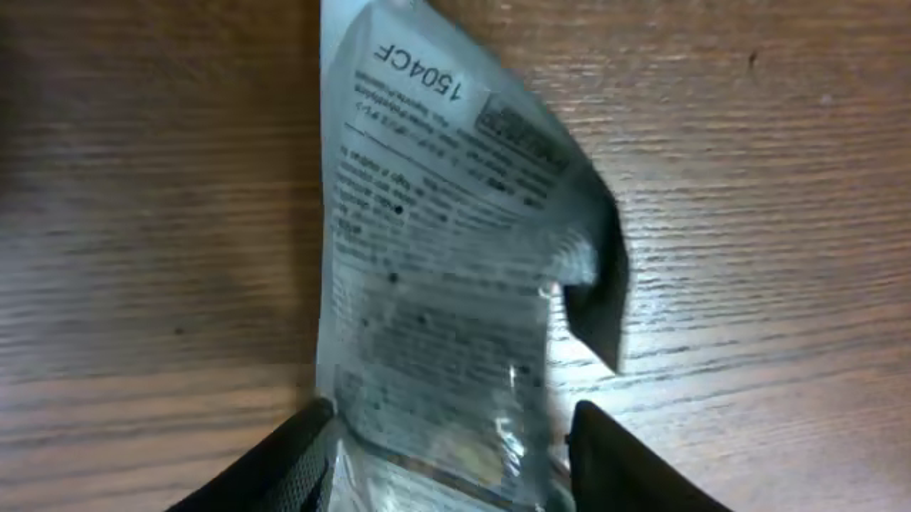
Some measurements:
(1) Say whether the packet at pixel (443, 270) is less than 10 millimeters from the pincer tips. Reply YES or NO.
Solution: NO
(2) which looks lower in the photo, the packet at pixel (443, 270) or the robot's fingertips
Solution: the robot's fingertips
